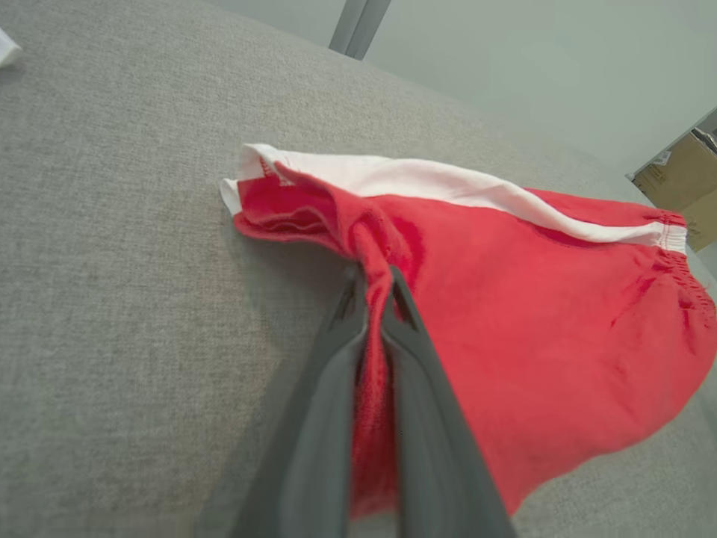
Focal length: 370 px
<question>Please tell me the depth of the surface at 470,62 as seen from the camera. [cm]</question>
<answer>61.4 centimeters</answer>
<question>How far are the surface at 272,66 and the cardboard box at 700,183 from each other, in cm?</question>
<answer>105.7 centimeters</answer>
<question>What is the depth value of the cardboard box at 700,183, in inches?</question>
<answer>32.2 inches</answer>
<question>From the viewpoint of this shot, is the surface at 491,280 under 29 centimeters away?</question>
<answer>yes</answer>
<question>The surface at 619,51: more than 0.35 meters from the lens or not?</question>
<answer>yes</answer>
